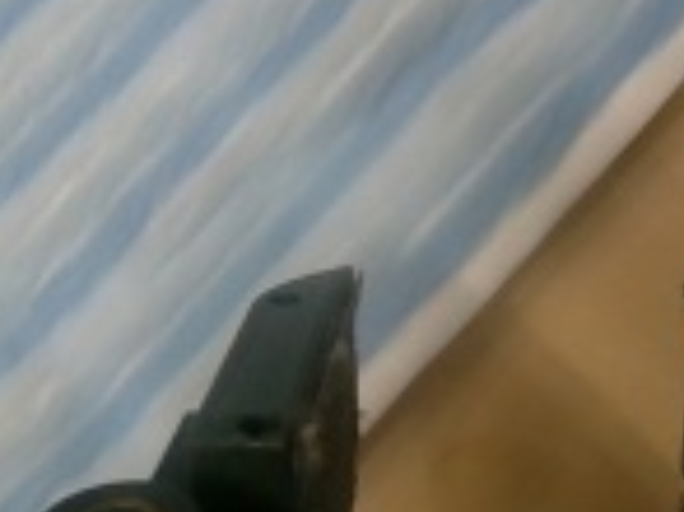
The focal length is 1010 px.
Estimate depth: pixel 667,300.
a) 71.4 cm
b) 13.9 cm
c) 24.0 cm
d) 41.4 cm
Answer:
b)
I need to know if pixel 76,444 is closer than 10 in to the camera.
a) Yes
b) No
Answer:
a)
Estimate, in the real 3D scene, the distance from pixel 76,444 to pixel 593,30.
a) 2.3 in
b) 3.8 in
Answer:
b)
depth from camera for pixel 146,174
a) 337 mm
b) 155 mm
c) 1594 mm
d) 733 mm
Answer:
b)
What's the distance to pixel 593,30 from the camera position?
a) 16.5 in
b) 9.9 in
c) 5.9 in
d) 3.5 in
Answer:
c)
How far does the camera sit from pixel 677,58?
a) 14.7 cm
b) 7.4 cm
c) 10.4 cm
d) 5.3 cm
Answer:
a)
